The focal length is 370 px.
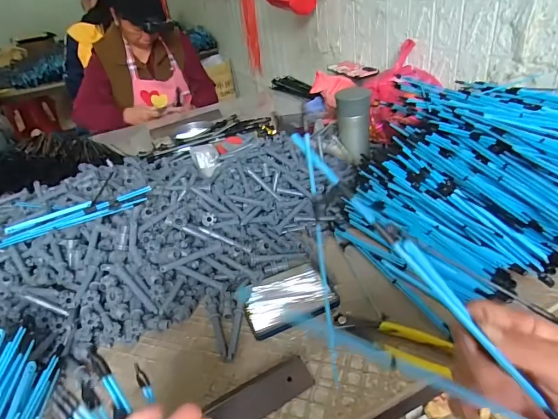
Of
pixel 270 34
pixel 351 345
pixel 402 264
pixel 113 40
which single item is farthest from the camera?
pixel 270 34

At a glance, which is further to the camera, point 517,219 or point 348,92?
point 348,92

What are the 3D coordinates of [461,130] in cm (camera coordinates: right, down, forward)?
(27.4, -11.9, 55.8)

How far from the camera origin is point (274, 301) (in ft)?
1.743

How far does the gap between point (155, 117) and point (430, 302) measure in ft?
4.050

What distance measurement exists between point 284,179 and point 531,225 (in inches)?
16.26

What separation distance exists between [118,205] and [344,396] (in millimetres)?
459

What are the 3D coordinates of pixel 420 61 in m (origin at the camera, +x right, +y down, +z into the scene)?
(0.333, -0.349, 0.880)

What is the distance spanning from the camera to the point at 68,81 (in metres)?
1.780

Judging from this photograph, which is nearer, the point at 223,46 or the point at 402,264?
the point at 402,264

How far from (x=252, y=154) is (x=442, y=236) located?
1.388 ft

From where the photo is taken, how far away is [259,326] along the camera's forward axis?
1.648 ft

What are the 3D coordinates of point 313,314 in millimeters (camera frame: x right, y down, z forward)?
(47, 141, 502)

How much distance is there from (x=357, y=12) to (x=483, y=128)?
2.184ft

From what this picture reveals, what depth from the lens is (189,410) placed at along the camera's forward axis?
10.44 inches

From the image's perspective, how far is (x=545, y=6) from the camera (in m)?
0.598

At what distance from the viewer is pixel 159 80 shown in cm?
143.3

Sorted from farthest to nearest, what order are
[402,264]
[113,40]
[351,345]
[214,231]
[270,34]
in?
1. [270,34]
2. [113,40]
3. [214,231]
4. [402,264]
5. [351,345]

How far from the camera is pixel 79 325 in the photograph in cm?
50.3

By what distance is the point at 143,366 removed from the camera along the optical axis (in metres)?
0.486

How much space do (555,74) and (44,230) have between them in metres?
0.887

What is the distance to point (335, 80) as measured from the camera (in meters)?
1.040
